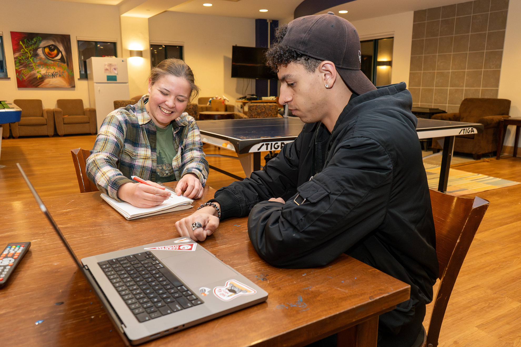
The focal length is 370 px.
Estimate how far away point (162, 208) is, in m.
1.164
